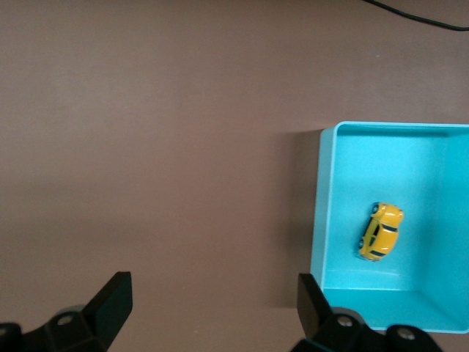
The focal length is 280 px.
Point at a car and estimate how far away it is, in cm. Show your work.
Pixel: (378, 240)
Opposite edges: (370, 260), (391, 204)
Apparent size = sqrt((391 - 370)^2 + (260 - 204)^2) = 60 px
Actual size ≈ 11.0 cm
Depth = focal length * actual size / apparent size = 280 * 11.0 / 60 = 51.3 cm
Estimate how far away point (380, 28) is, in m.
0.48
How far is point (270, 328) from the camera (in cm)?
57.3
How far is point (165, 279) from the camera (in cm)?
55.8
